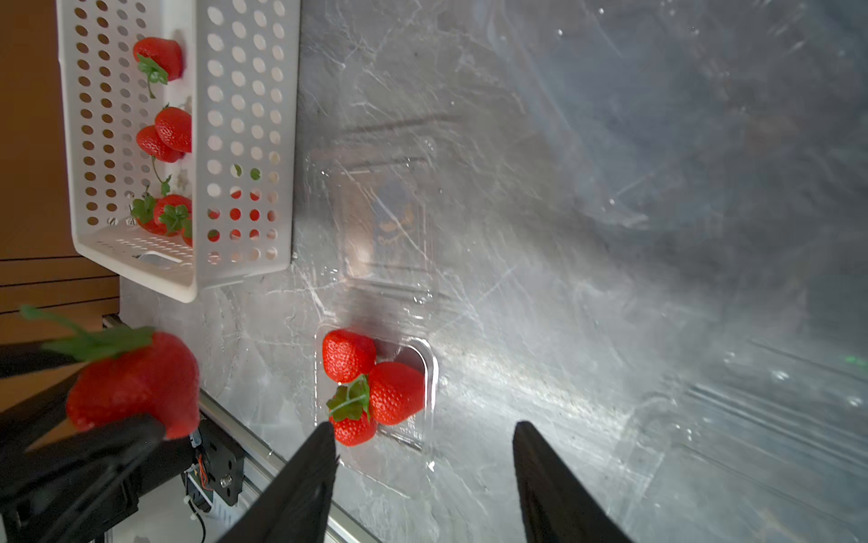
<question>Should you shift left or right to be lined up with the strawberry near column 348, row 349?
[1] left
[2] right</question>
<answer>1</answer>
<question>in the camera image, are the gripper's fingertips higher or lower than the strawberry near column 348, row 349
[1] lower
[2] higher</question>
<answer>1</answer>
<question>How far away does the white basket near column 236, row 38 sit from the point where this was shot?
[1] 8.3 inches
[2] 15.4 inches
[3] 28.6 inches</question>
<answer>1</answer>
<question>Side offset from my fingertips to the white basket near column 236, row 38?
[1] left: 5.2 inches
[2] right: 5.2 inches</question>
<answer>1</answer>
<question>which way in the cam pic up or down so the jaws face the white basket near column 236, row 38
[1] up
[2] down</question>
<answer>1</answer>
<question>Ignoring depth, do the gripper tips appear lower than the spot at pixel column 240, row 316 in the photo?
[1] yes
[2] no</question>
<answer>1</answer>
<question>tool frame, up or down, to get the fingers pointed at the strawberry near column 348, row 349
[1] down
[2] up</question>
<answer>1</answer>
